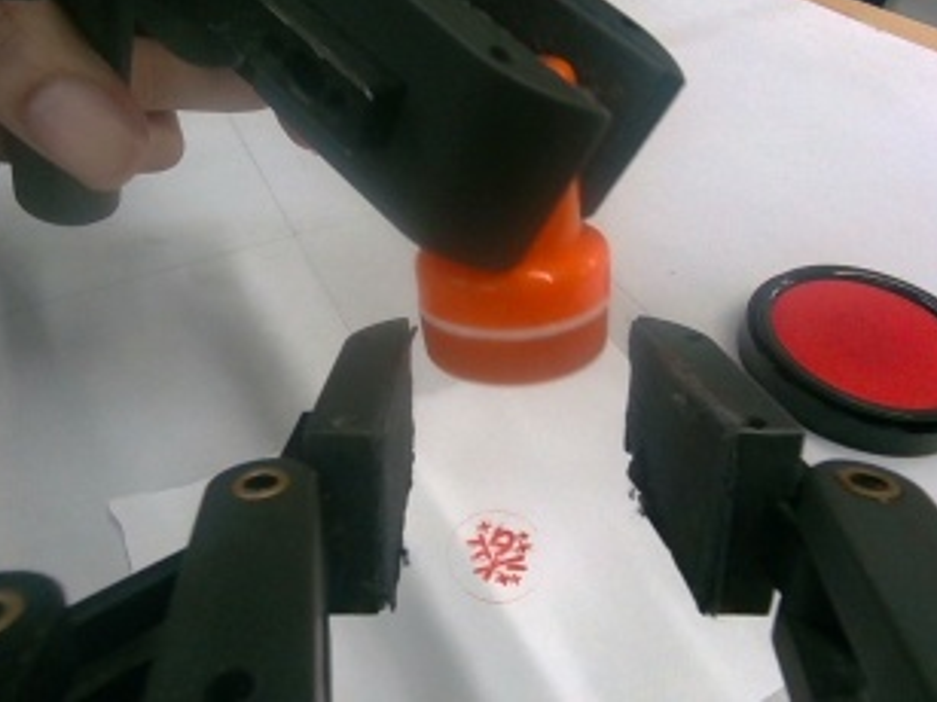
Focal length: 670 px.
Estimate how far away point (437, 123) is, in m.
0.068
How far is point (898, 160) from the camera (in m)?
0.293
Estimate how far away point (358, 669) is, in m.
0.140
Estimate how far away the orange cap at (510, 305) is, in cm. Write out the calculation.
Physical size: about 2.6 cm
Edges: (428, 343), (608, 261)
Apparent size = sqrt((608 - 428)^2 + (343 - 261)^2) = 198 px
Distance from the camera = focal length * physical size / apparent size = 670 * 2.6 / 198 = 8.8 cm
